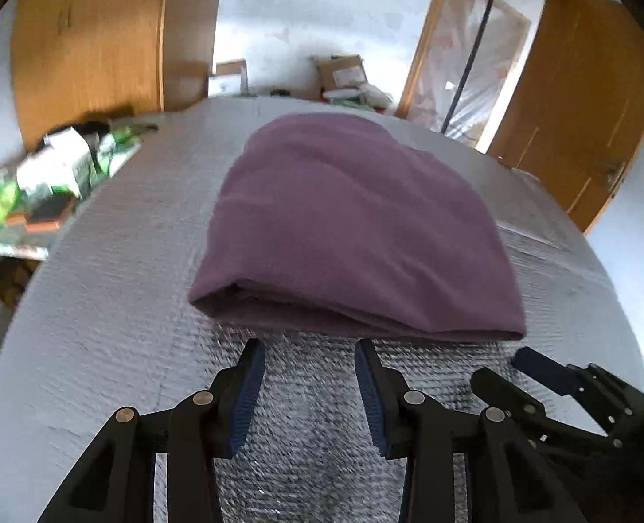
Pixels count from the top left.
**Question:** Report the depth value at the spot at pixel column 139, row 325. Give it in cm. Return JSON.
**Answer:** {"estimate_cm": 13.1}

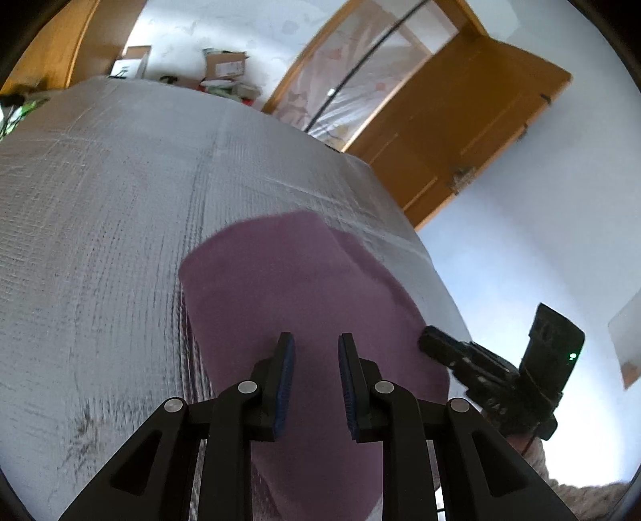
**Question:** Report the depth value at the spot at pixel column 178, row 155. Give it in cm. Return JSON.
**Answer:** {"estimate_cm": 24.6}

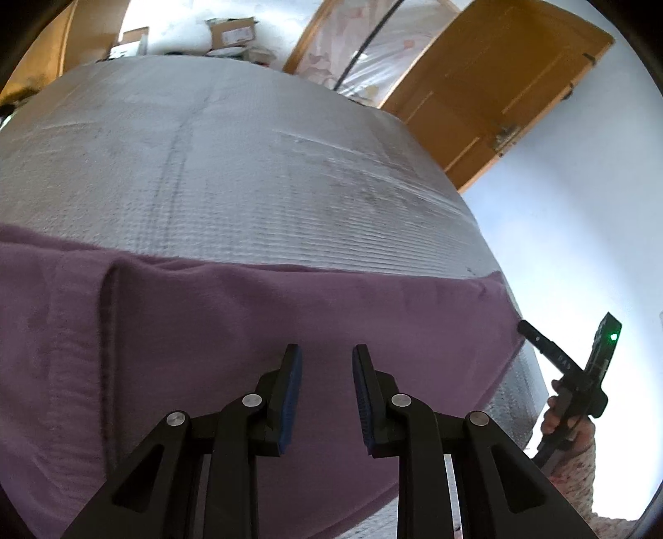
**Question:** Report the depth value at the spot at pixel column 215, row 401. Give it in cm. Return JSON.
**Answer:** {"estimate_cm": 10.0}

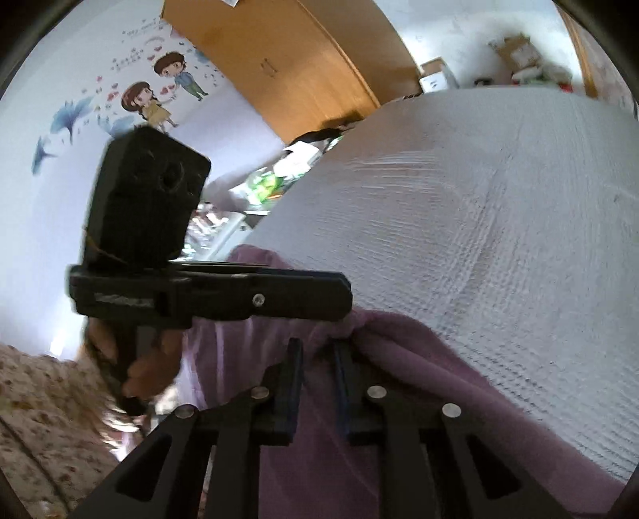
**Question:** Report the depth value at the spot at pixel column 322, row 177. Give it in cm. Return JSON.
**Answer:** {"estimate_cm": 38.0}

